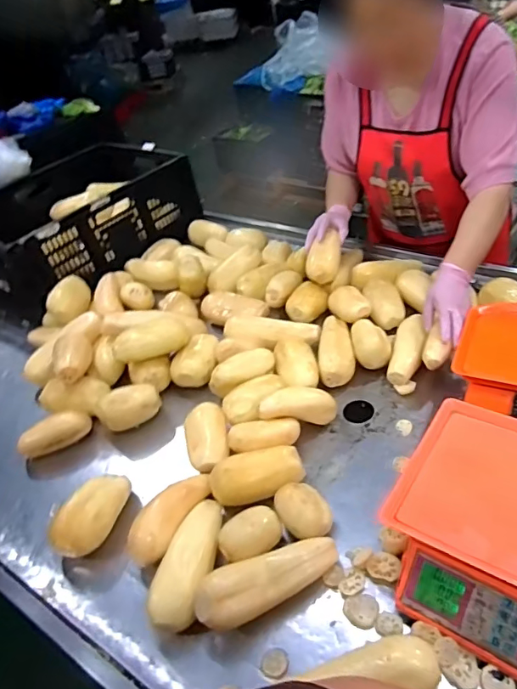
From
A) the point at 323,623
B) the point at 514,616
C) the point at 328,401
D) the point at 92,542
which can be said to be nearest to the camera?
the point at 514,616

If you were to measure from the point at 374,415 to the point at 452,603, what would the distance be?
1.187ft

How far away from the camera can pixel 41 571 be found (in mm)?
753

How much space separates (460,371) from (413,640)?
39.5cm

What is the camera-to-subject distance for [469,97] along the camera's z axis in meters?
0.93

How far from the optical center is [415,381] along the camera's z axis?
0.89 m

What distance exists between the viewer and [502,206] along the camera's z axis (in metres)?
0.92

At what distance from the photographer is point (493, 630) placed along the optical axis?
1.634ft

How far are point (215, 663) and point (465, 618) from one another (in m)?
0.32

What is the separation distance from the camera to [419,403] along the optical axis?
84.0 centimetres

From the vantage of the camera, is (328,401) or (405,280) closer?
(328,401)

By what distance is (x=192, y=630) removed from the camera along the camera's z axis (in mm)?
622

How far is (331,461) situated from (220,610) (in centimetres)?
29.7

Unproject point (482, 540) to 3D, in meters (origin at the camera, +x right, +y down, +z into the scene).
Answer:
(0.260, 0.227, 0.517)

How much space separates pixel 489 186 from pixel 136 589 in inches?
37.19

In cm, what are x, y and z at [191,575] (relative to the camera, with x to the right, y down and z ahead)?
(-8.5, 30.8, 64.0)

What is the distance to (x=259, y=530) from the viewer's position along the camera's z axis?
67.2 centimetres

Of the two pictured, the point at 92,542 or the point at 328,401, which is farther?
the point at 328,401

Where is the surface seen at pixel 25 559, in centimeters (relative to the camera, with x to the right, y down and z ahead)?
(-35.0, 33.1, 77.2)

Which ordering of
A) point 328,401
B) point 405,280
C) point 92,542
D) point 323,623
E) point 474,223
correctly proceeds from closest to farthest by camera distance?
point 323,623
point 92,542
point 328,401
point 474,223
point 405,280

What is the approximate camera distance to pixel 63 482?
0.89 meters

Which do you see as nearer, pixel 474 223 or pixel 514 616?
pixel 514 616

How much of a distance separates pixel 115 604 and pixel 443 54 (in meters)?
1.14
